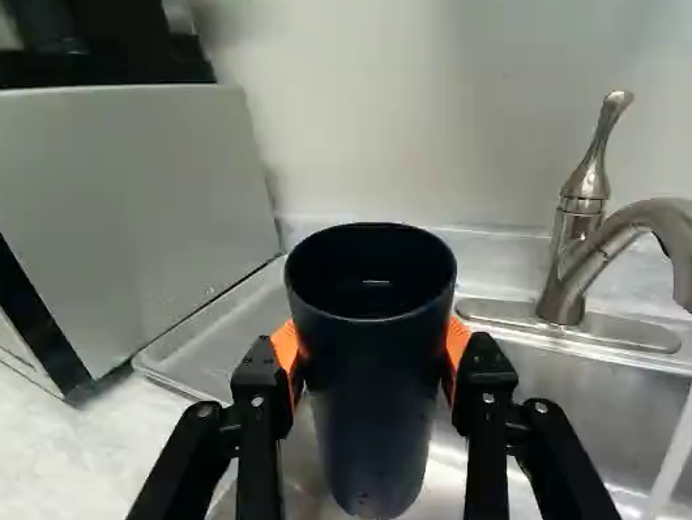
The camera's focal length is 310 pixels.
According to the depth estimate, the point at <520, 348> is 38.7 cm from the camera.
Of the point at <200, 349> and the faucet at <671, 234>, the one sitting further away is the point at <200, 349>.
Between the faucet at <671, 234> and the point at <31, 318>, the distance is 53.2 cm.
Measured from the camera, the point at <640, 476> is 35.4 cm away.
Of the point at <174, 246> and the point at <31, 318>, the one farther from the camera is the point at <174, 246>.
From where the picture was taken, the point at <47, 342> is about 33.1 cm away.
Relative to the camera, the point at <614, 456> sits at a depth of 36.4 cm.
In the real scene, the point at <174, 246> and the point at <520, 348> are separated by 47.8 cm, point to point.
